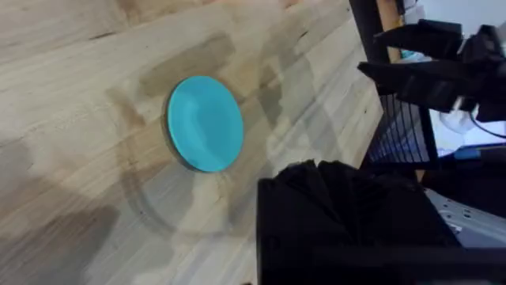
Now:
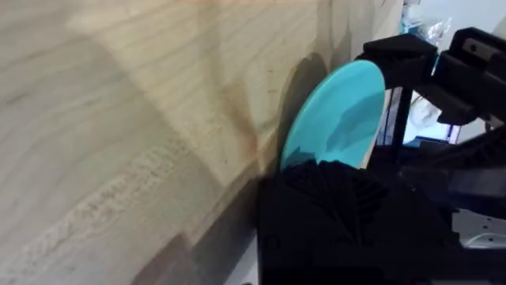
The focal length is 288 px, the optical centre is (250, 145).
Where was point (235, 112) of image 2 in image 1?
[117, 102]
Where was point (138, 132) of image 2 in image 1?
[53, 105]
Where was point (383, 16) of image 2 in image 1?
[311, 43]
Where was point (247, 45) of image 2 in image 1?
[118, 72]
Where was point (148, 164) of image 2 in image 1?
[60, 118]
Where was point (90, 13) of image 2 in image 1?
[27, 66]
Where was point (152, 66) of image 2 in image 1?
[57, 82]
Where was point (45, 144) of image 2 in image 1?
[14, 104]
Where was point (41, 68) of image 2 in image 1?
[11, 83]
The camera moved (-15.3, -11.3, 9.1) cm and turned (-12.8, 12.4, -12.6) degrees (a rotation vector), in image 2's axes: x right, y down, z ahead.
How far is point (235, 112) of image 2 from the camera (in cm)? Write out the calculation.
Same point in image 1: (117, 102)
Lens distortion: small
With the camera's turn undone = (117, 102) rotated by (12.8, -12.4, 12.6) degrees = (41, -22)
Disparity in x = 41 − 235 = -194 px
Pixels from centre = 41 − 250 = -209 px
Depth = (focal length × move right − pixels from centre × move ahead) ÷ disparity = (288 × (-15.3) − (-209) × 9.1) ÷ (-194) = (-4406.4 − (-1901.9)) ÷ (-194) = -2504.5 ÷ (-194) = 12.9 cm
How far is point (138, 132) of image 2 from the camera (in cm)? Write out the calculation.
Same point in image 1: (53, 105)
Lens distortion: small
With the camera's turn undone = (53, 105) rotated by (12.8, -12.4, 12.6) degrees = (-54, -45)
Disparity in x = -54 − 138 = -192 px
Pixels from centre = -54 − 250 = -304 px
Depth = (focal length × move right − pixels from centre × move ahead) ÷ disparity = (288 × (-15.3) − (-304) × 9.1) ÷ (-192) = (-4406.4 − (-2766.4)) ÷ (-192) = -1640 ÷ (-192) = 8.5 cm
